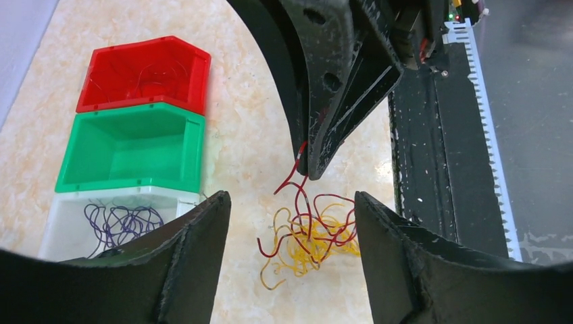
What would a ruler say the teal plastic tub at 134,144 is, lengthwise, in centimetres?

The physical length of the teal plastic tub at 134,144 comes to roughly 18.5 cm.

